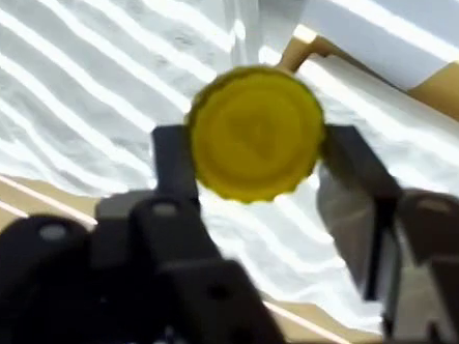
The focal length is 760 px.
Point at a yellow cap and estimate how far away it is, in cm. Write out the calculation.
Location: (257, 116)
Endpoints: (249, 66), (264, 200)
Apparent size = √((264 − 249)² + (200 − 66)²) = 135 px
Physical size ≈ 3.1 cm
Distance from the camera = focal length × physical size ÷ apparent size = 760 × 3.1 ÷ 135 = 17.5 cm
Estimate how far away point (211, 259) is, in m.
0.107
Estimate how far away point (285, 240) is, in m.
0.431
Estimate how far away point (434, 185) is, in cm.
37.4
